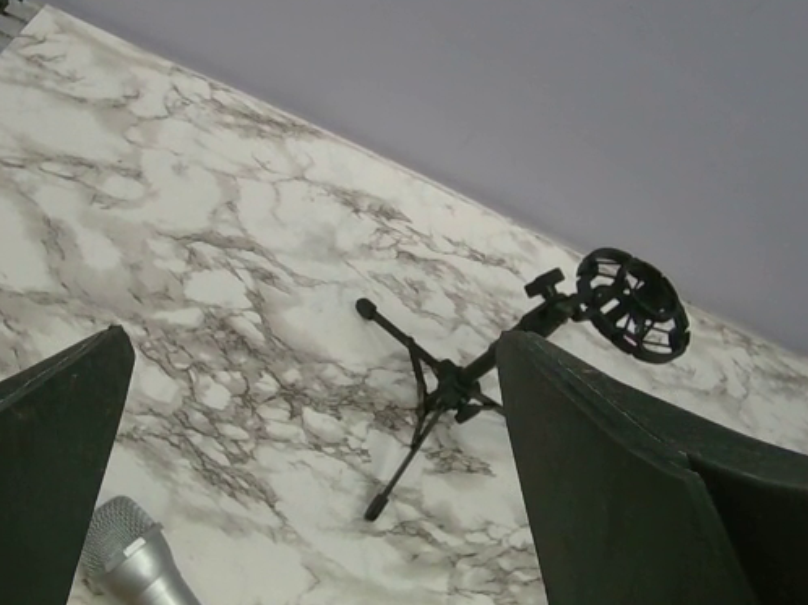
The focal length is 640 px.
Question: Say whether the microphone is left of the gripper.
Answer: yep

Question: How far away is the tripod stand @ column 623, row 294 from the hand's fingertips? A rough figure will do.
Answer: ~38 cm

Question: Forward gap along the tool axis between gripper tips and the microphone? A rough figure will do.
Answer: ~3 cm

